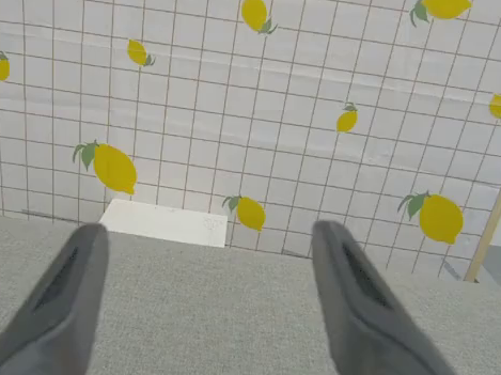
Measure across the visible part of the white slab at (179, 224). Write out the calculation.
Actual span ~ 21.4 cm
Endpoints: (105, 213), (225, 232)
Apparent span = sqrt((225 - 105)**2 + (232 - 213)**2) = 121 px
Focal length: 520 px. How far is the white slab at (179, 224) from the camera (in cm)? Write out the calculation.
Distance = focal length * actual span / apparent span = 520 * 21.4 / 121 = 92.0 cm
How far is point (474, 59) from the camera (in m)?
0.81
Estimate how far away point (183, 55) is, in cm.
85.3
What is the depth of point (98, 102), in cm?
90.2
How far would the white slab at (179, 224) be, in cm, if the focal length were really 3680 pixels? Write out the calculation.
Distance = focal length * actual span / apparent span = 3680 * 21.4 / 121 = 650.8 cm
